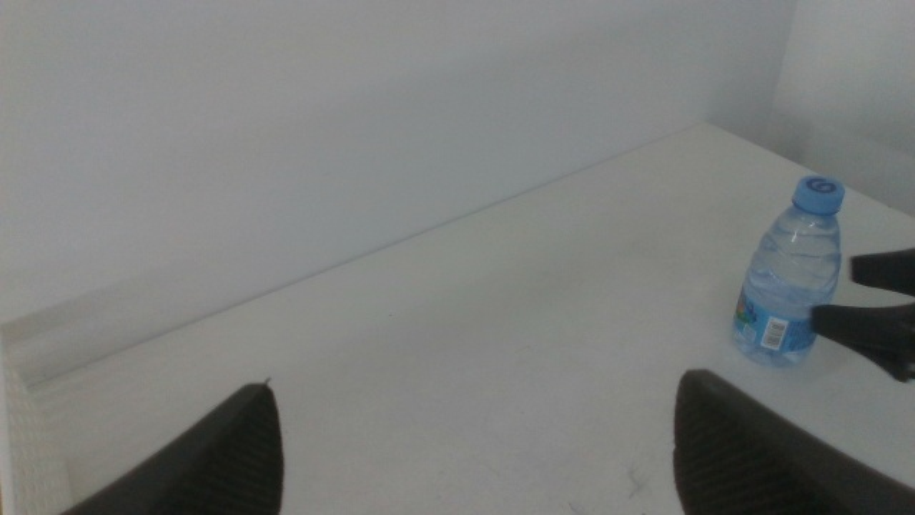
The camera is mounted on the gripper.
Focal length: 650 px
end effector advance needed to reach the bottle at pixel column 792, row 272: 33.3 cm
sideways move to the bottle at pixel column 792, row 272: 24.1 cm right
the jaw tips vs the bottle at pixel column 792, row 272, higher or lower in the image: lower
